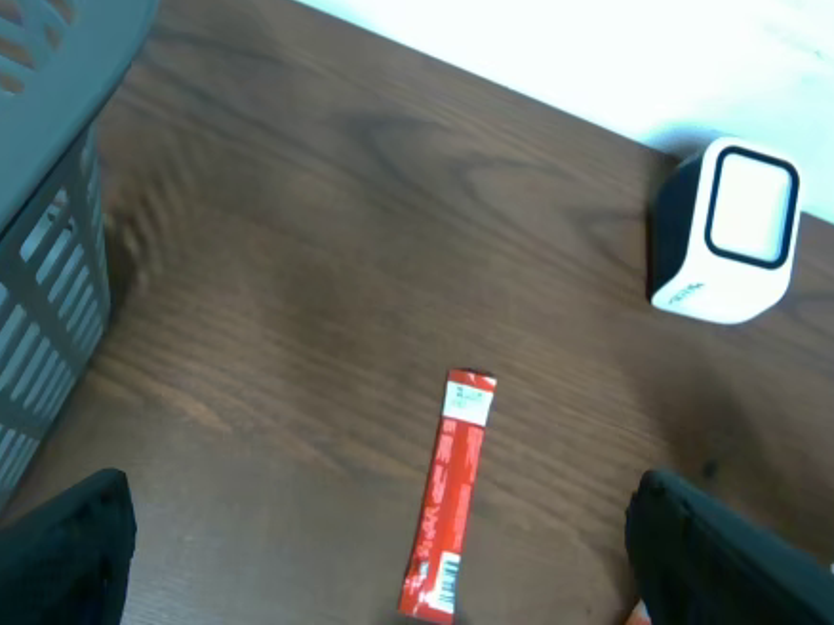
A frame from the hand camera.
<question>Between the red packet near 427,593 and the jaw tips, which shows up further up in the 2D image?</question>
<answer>The jaw tips</answer>
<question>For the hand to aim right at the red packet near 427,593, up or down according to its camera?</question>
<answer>Down</answer>
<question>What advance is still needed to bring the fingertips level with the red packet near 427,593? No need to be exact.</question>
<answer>About 185 millimetres</answer>
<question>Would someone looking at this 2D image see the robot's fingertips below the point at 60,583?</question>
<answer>No</answer>
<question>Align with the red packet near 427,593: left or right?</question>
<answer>Right</answer>
